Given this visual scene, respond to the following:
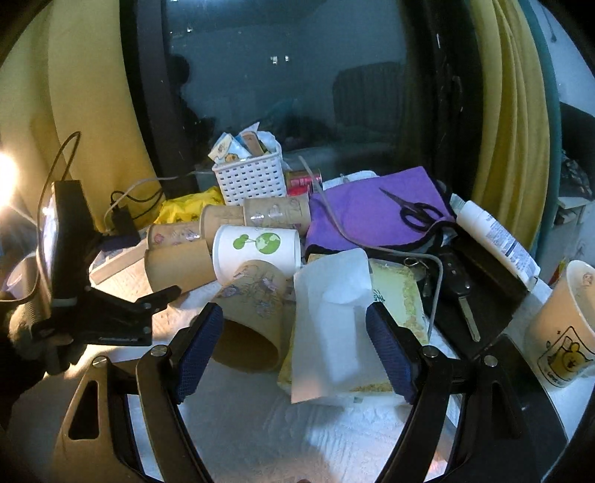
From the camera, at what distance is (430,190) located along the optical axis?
0.28 m

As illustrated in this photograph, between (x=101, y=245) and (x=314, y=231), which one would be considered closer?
(x=101, y=245)

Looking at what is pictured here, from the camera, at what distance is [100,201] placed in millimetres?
312

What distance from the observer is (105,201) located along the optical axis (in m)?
0.32

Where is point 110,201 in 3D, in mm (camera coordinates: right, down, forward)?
(-348, -80, 323)

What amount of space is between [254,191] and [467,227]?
28.2 centimetres

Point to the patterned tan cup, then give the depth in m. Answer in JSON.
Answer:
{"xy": [253, 304], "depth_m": 0.154}

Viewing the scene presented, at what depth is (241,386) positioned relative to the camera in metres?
0.16

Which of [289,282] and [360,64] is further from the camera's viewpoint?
[360,64]

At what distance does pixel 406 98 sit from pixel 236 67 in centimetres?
57.7

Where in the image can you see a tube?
(494,237)

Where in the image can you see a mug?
(561, 334)

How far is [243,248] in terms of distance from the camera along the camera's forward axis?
221mm

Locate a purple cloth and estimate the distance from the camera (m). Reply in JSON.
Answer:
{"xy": [372, 211], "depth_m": 0.288}

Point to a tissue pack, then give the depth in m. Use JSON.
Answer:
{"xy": [334, 319], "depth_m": 0.127}

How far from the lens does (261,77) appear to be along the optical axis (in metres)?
0.39

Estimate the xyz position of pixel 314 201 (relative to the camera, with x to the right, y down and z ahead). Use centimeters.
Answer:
(2.7, -5.9, 31.6)

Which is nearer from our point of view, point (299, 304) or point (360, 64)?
point (299, 304)

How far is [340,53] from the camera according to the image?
1.403 ft

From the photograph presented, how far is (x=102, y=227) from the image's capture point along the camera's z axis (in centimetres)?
32.8

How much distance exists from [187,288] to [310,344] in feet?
0.61

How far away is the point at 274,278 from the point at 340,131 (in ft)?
1.65
